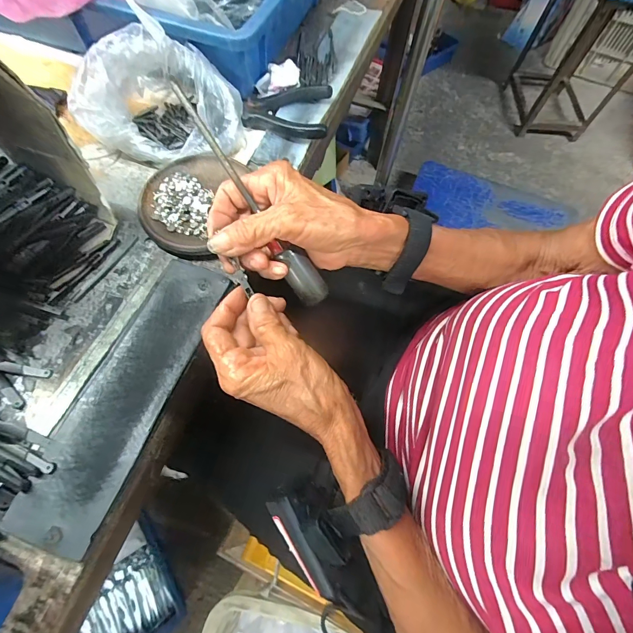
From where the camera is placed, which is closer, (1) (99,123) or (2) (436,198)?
(1) (99,123)

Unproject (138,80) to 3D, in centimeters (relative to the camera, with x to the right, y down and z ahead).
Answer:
(-17.6, -23.4, 34.3)

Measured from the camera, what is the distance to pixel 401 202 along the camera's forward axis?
28.2 centimetres

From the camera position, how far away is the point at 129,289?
0.300 meters

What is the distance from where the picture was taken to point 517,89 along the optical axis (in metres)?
1.456

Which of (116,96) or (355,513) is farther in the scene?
(116,96)

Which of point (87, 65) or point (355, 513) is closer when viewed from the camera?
point (355, 513)

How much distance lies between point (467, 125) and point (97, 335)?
60.30 inches

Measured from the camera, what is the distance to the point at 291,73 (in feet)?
1.334

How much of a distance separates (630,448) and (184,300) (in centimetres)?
29.3

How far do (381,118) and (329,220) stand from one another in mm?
1098

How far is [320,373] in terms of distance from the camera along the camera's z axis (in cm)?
22.1

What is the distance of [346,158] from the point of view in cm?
123.1

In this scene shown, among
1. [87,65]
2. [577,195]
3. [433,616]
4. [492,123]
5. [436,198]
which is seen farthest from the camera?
[492,123]

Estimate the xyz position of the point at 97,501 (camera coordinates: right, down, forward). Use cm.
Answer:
(-14.1, 11.9, 22.3)

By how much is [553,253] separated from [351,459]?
0.240 metres

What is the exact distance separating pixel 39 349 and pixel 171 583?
2.093 feet

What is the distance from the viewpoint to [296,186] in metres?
0.234

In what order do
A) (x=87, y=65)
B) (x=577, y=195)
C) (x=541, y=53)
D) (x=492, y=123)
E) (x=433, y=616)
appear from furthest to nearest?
(x=541, y=53), (x=492, y=123), (x=577, y=195), (x=87, y=65), (x=433, y=616)

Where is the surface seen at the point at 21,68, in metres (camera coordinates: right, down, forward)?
(-0.353, -0.297, 0.416)

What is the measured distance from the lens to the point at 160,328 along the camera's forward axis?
27.6cm

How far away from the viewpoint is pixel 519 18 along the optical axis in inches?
58.26

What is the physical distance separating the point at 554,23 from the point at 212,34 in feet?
6.214
